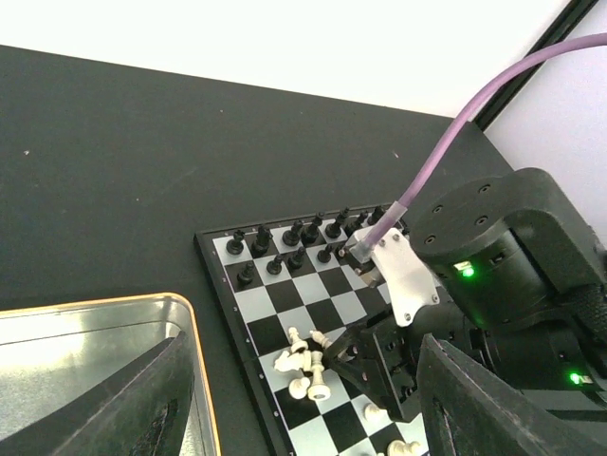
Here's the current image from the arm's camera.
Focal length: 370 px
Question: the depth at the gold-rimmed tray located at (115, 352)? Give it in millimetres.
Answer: The depth is 297 mm.

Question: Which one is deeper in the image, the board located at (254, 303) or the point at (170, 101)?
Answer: The farther one is the point at (170, 101).

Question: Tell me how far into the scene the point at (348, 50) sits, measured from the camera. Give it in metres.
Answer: About 0.659 m.

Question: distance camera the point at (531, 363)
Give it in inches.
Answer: Estimated at 7.5 in.

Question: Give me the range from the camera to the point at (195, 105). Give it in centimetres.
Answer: Roughly 53.2 cm from the viewpoint.

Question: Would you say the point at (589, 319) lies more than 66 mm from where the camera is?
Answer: yes

